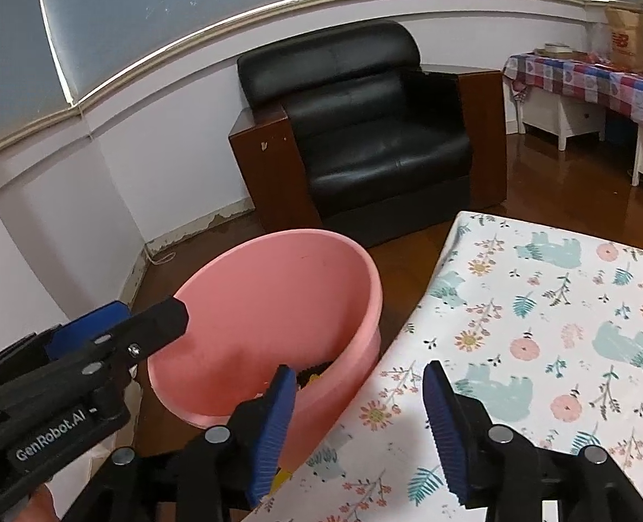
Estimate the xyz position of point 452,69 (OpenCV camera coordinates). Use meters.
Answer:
(0.457, -0.719, 1.015)

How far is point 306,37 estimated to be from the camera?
50.29 inches

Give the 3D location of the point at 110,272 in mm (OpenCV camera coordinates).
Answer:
(-1010, 35, 1369)

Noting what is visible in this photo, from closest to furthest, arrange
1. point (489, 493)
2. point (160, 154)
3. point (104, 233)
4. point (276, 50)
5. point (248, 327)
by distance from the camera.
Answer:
point (489, 493) < point (248, 327) < point (276, 50) < point (104, 233) < point (160, 154)

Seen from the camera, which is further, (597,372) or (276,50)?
(276,50)

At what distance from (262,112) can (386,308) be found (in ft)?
2.642

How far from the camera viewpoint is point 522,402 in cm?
17.9

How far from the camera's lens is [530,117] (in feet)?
5.303

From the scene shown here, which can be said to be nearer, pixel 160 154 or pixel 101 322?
pixel 101 322

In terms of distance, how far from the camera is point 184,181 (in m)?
1.653

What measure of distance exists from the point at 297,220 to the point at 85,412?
1007 millimetres

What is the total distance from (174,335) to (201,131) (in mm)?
1642

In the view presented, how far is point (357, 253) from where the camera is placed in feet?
0.965

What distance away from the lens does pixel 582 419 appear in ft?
0.491

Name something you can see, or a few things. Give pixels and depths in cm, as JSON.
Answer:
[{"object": "floral tabletop", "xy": [602, 340], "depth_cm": 18.4}, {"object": "pink bin", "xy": [269, 308], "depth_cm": 40.4}]

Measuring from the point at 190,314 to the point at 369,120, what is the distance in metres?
1.233

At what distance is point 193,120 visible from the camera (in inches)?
58.41

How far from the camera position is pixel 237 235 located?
1626 millimetres
